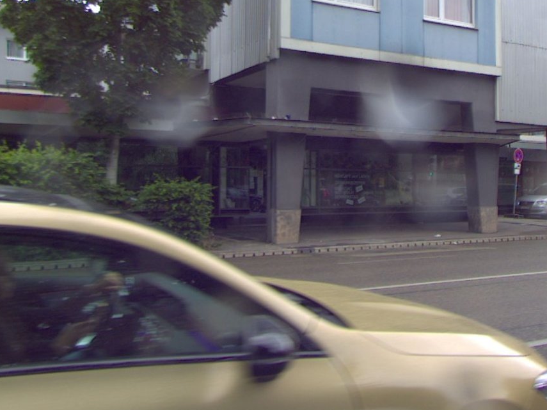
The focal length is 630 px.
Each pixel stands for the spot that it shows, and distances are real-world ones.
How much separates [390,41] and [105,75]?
299 inches

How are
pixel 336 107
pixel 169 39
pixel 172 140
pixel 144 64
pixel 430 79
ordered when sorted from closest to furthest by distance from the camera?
pixel 169 39, pixel 144 64, pixel 430 79, pixel 172 140, pixel 336 107

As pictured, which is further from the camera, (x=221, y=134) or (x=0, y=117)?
(x=221, y=134)

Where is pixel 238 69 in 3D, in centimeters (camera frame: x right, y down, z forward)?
(-97, -368, 1761)

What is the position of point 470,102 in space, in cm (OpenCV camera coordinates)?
(601, -299, 1880)

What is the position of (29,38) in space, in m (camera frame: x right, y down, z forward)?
(-4.97, -3.29, 12.92)

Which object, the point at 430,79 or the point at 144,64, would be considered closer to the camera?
the point at 144,64

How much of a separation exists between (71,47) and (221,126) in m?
4.25

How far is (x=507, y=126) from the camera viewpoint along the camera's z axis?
73.6 feet

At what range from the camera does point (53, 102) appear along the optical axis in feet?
56.5

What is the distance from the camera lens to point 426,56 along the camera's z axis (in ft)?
57.6

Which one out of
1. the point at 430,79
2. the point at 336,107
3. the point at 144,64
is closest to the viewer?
the point at 144,64

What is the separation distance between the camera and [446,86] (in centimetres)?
1823

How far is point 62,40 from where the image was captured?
508 inches

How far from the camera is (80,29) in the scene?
14.4m

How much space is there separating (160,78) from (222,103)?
5.70 meters

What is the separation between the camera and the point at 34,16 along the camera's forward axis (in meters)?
13.2

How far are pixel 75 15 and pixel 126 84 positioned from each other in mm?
1732

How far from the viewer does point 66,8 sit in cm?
1257

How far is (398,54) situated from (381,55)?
1.83 ft

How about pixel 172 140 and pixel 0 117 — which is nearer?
pixel 0 117

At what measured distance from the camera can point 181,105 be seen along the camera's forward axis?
18940 millimetres

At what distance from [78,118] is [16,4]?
8.67 feet
